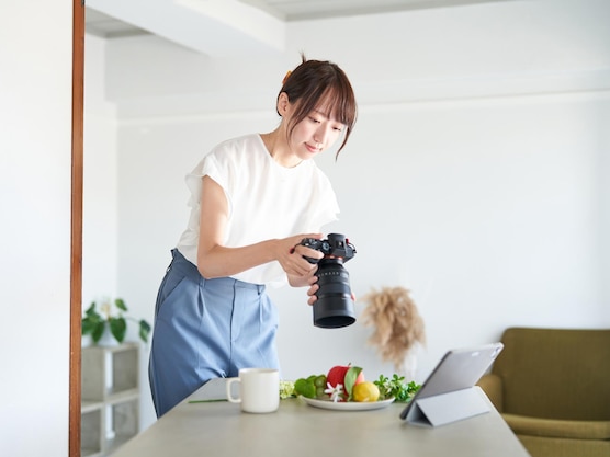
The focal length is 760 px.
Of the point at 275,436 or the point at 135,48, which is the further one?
the point at 135,48

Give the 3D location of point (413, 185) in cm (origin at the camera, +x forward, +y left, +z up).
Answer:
(424, -60, 24)

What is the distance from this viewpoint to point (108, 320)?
4388mm

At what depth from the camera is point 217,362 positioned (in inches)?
70.9

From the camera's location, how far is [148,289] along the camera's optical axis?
4.67 metres

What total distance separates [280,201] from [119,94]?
9.23ft

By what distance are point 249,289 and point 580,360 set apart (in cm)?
249

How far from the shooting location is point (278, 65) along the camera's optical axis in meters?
4.11

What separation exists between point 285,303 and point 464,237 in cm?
110

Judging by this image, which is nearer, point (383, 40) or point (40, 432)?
point (40, 432)

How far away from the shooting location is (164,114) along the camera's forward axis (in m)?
4.66

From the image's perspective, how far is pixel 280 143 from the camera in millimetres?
1857

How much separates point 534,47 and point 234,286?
8.41ft

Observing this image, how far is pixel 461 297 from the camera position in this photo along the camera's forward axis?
414 centimetres

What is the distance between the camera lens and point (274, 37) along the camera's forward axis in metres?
4.01

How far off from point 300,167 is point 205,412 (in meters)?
0.72

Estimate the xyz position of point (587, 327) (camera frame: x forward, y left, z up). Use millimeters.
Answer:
(3971, -1468, -513)

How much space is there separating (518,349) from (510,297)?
0.29m

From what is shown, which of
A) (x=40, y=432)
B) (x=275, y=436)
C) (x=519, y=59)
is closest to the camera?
(x=275, y=436)

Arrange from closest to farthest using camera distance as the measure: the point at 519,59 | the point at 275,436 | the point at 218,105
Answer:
1. the point at 275,436
2. the point at 519,59
3. the point at 218,105

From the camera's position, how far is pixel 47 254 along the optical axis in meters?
2.25

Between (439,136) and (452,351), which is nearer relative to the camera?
(452,351)

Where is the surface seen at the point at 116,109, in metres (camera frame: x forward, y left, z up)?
(4.61, 1.13, 0.72)
